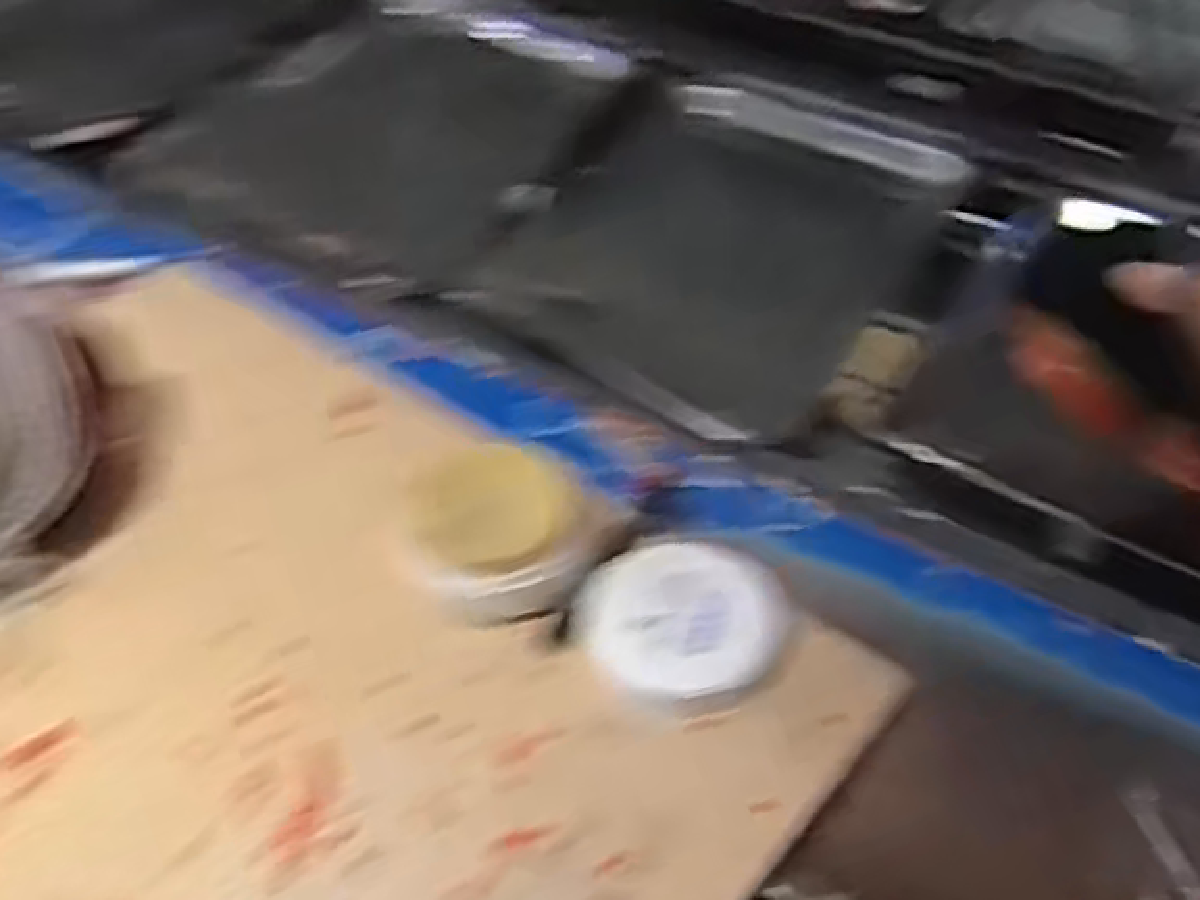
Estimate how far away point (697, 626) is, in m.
0.616
